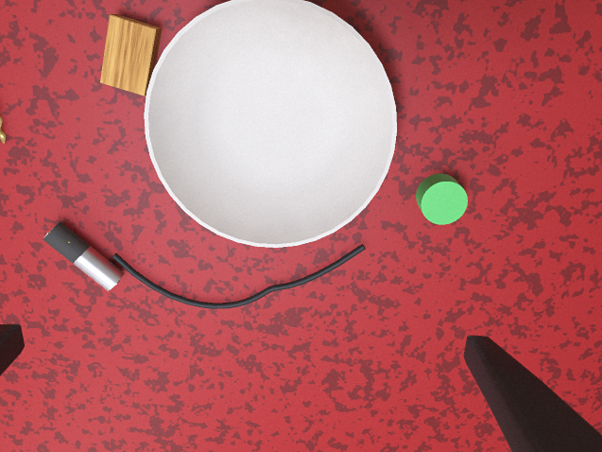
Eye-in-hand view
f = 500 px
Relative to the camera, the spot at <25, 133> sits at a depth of 16 inches.
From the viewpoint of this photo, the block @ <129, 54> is 14 inches away.
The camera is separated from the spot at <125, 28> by 14 inches.
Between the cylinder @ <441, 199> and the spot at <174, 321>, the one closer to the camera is the cylinder @ <441, 199>.
